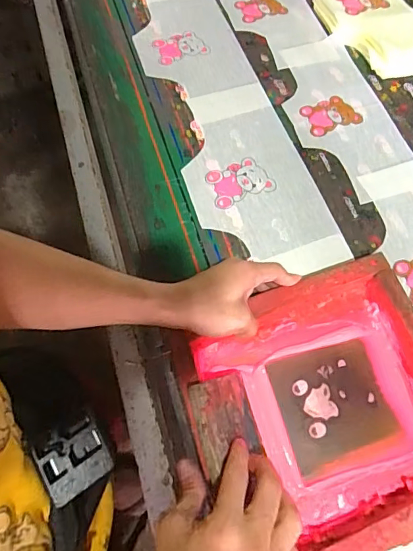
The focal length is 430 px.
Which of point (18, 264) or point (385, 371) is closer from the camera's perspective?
point (18, 264)

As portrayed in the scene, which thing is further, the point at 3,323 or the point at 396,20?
the point at 396,20

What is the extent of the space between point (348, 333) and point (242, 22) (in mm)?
541

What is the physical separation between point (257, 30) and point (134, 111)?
10.80 inches

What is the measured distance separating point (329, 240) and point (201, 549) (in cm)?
34.2

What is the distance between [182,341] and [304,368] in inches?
5.66

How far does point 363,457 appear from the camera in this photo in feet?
1.597

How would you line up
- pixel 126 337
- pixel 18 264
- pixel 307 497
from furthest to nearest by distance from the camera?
pixel 126 337 > pixel 307 497 > pixel 18 264

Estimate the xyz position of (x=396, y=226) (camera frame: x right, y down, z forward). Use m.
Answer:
(0.253, -0.069, 0.559)

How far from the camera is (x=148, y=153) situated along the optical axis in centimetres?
59.1

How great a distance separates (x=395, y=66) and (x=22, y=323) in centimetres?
64.0

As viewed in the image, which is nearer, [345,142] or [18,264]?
[18,264]

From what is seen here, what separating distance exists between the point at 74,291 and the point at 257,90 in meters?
0.415

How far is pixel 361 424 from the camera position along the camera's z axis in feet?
1.624

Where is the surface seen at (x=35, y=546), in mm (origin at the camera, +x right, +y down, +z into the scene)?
(-139, 210, 425)

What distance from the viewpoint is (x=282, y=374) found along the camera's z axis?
0.507 m

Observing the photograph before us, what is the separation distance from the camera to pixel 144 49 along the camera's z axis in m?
0.644

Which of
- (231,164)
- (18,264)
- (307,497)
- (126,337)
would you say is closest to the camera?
(18,264)

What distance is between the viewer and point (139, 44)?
2.124 feet

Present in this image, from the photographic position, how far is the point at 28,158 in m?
1.685

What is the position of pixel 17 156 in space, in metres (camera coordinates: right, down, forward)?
(-0.757, -0.487, 1.685)

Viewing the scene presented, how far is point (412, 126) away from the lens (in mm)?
607

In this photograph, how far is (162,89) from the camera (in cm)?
63.0
